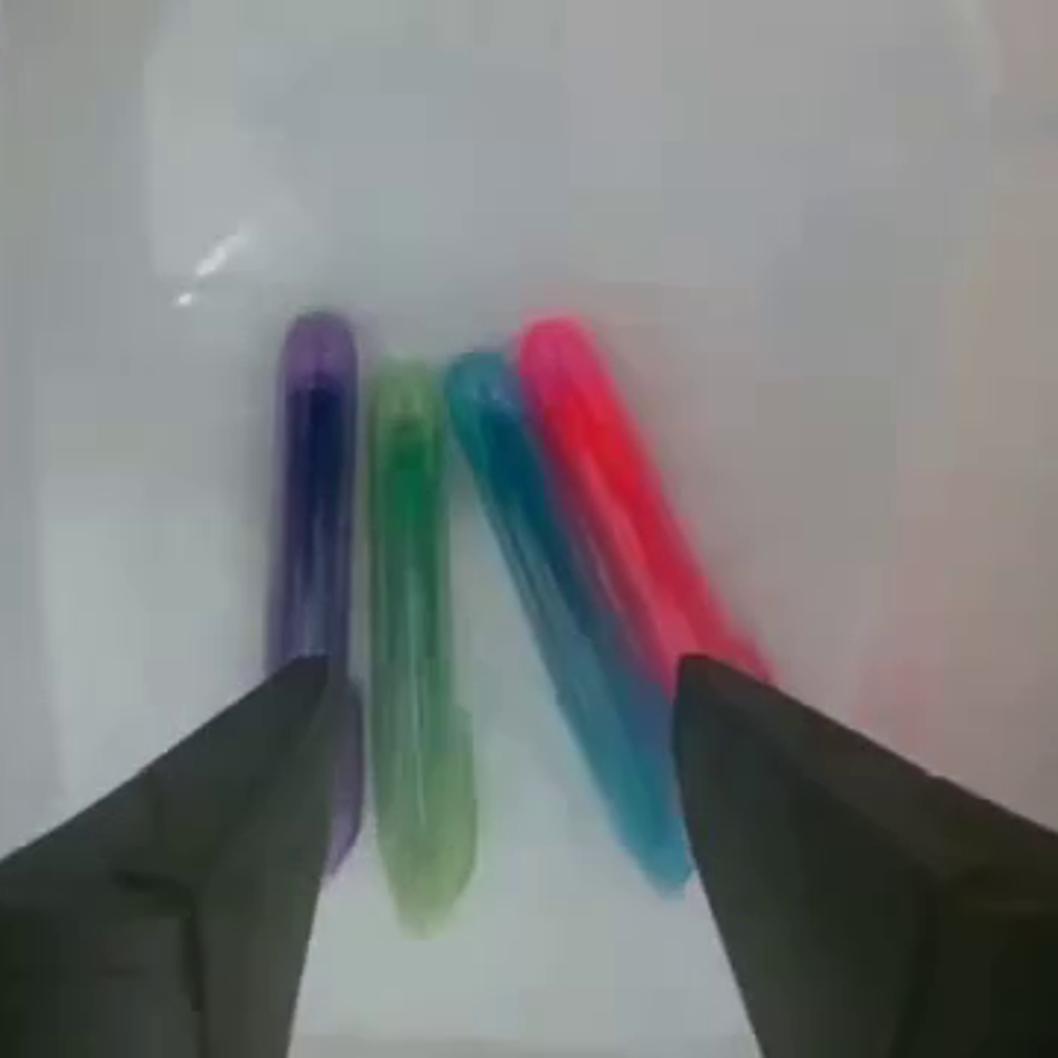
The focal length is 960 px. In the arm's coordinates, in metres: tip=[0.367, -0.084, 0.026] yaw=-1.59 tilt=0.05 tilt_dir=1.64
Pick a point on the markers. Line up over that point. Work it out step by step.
Markers: at (412, 615)
Spot straight below the gripper: (503, 598)
Offset right in the image ≈ -0.013 m
Offset up in the image ≈ -0.002 m
Image right, in the arm's axes = (cos(yaw), sin(yaw)) = (cos(-1.59), sin(-1.59)) = (-0.019, -1.000)
Image up, in the arm's axes = (-sin(yaw), cos(yaw)) = (1.000, -0.019)
Move = offset right × image right + offset up × image up = -0.013 × (-0.019, -1.000) + (-0.002) × (1.000, -0.019) = (-0.002, 0.013) m
Target = tip + move = (0.367, -0.084) + (-0.002, 0.013) = (0.365, -0.071) m
Distance to move = √((-0.002)² + 0.013²) = 0.013 m
Lined up before the move (within 0.02 m)? 0.013 < 0.02, so yes
